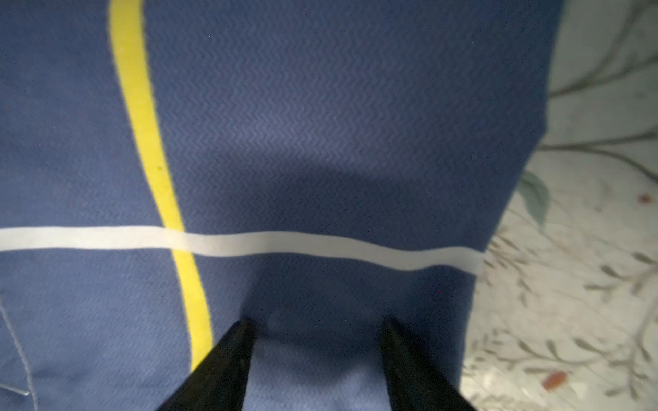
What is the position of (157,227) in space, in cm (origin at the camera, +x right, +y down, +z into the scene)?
(-6.1, 0.8, 8.5)

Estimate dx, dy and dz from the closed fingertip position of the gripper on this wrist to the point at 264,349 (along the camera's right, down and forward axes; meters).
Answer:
(-0.025, 0.006, 0.000)

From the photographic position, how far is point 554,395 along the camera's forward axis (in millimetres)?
99

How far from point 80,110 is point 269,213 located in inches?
2.48

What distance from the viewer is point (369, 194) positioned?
8.1cm

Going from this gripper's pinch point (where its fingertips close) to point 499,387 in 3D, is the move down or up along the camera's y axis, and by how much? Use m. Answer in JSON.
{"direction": "down", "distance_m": 0.024}

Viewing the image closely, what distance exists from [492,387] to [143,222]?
0.514 feet

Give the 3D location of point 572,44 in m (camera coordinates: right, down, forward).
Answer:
(0.082, -0.049, 0.075)

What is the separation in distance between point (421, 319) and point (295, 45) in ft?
0.333

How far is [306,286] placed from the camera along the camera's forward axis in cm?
9.0

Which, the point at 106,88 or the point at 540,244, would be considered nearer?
the point at 106,88

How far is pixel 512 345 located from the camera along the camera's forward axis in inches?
3.79

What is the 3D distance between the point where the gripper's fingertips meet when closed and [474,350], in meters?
0.065

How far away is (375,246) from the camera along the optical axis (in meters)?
0.087

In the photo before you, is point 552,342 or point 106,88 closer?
point 106,88

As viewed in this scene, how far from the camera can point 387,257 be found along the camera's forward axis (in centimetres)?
8.7

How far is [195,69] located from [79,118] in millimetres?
39

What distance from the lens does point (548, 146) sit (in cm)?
8.1

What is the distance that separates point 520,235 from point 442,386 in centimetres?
6.2

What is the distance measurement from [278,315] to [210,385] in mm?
33

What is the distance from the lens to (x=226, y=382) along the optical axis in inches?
2.76

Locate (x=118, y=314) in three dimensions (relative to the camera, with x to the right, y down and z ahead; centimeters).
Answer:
(-8.4, 4.3, 9.5)

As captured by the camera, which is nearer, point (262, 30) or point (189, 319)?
point (262, 30)

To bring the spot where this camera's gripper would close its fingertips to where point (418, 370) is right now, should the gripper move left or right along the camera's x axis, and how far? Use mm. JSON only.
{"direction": "right", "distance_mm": 27}

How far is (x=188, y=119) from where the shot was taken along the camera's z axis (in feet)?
0.231
